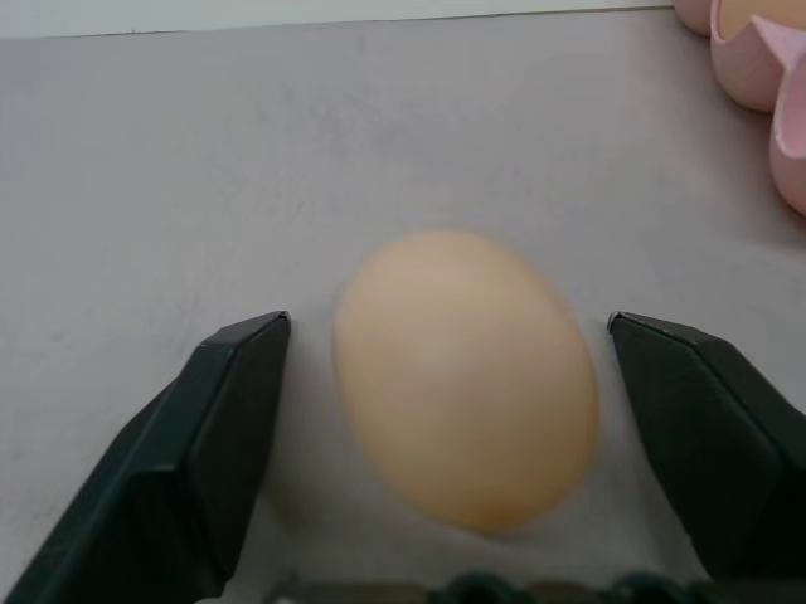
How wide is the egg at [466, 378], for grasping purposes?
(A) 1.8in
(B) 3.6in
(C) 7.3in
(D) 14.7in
A
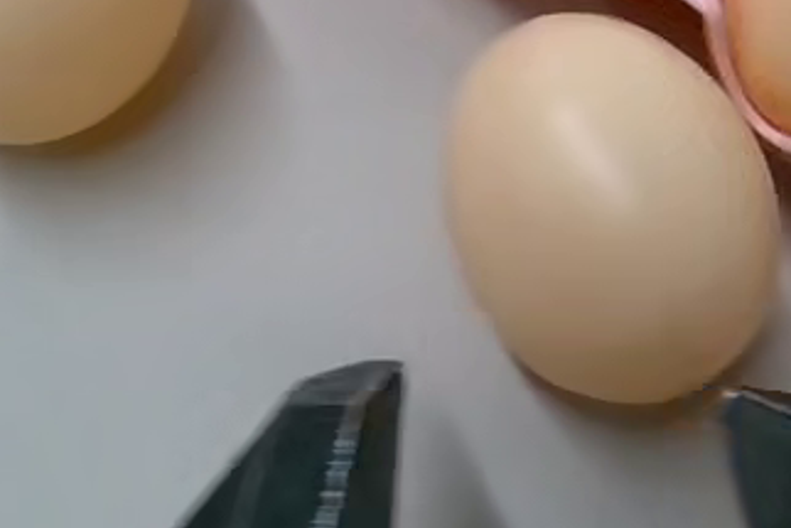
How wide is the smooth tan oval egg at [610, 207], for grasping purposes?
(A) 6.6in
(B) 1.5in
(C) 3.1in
B
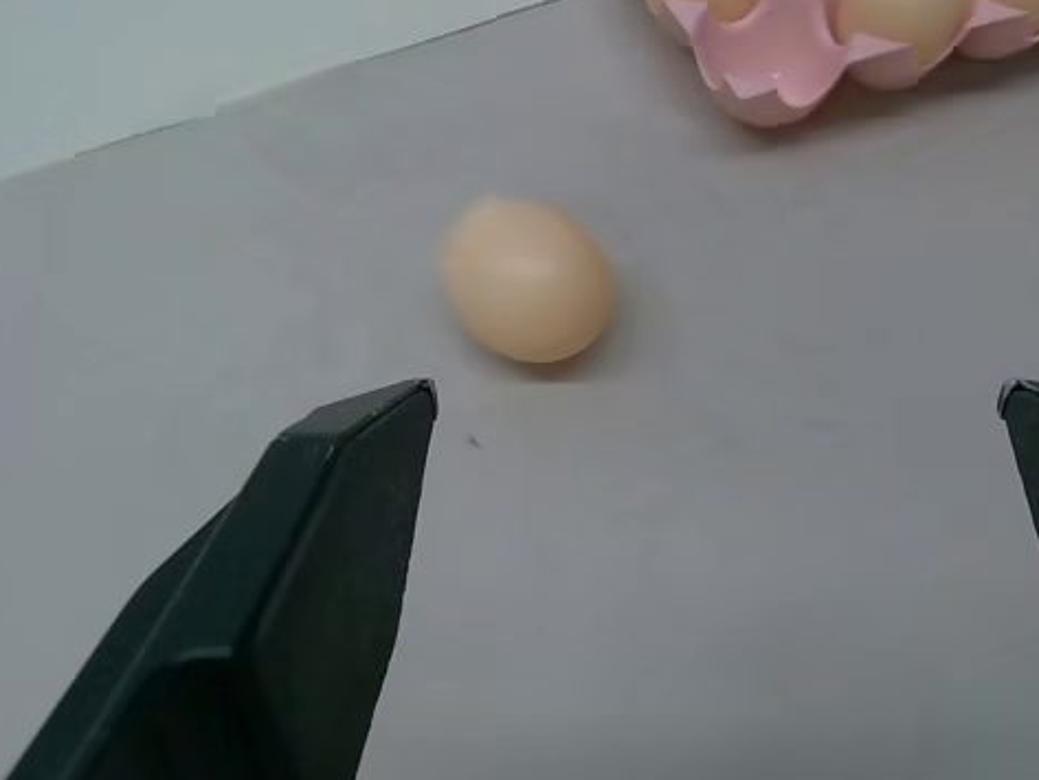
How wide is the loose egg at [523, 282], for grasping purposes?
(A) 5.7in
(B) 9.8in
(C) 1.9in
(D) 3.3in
C
